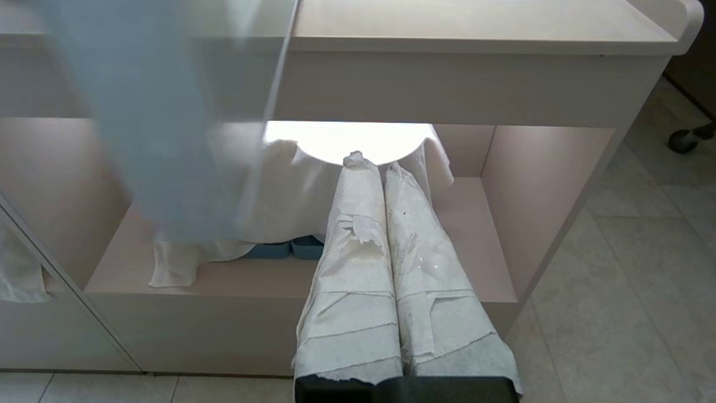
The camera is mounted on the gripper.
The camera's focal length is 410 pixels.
Q1. distance camera the table at (445, 14)
Round it.
A1. 18 in

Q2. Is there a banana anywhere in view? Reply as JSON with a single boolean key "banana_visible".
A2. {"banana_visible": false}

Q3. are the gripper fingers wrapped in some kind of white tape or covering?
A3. Yes, both are wrapped.

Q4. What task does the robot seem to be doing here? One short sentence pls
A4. It seems to be reaching toward a white cloth in the open shelf, perhaps to handle it, though the exact task isn't clear.

